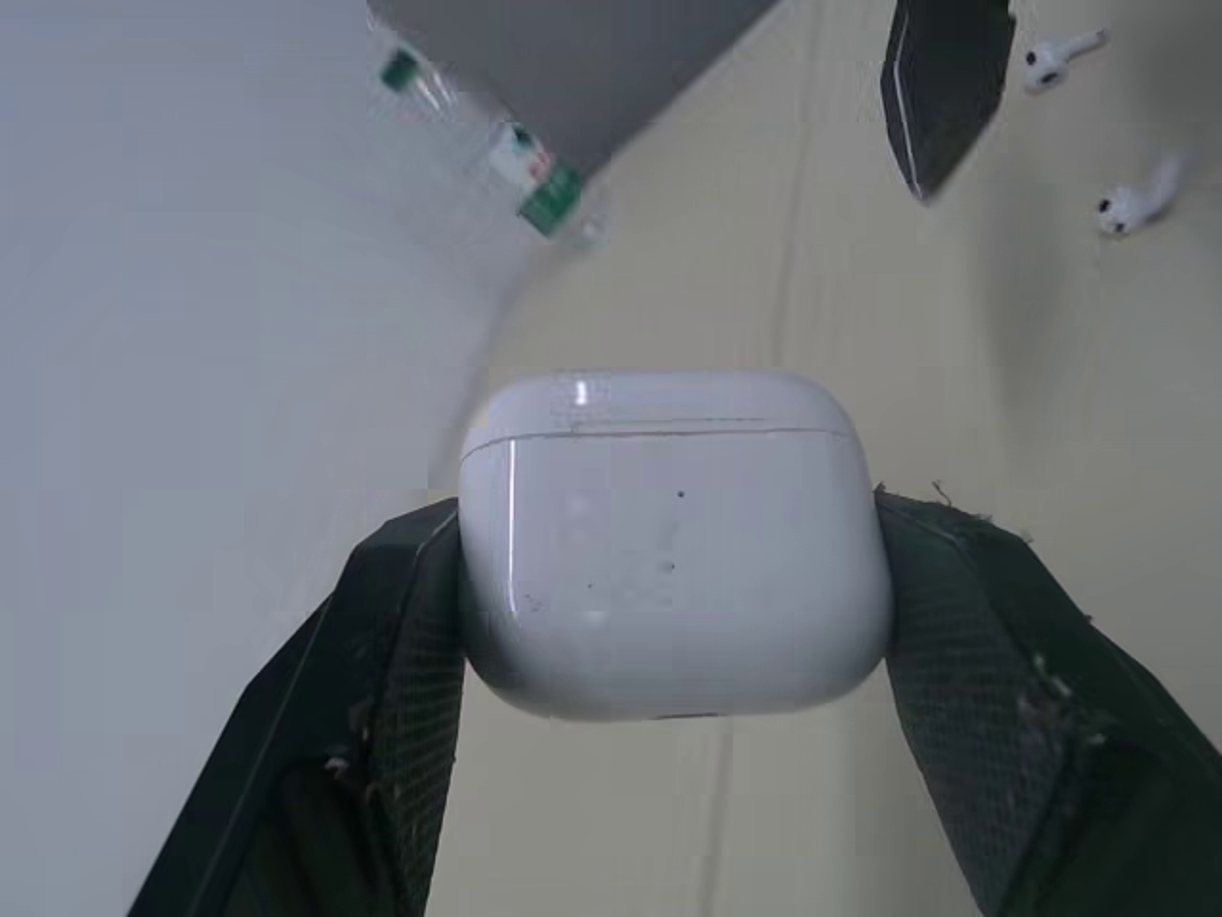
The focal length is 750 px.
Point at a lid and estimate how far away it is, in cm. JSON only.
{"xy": [562, 402], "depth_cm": 9.2}
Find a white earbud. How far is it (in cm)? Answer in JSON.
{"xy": [1127, 209], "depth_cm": 23.9}
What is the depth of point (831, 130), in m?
0.455
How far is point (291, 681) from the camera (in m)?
0.063
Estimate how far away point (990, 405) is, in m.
0.242
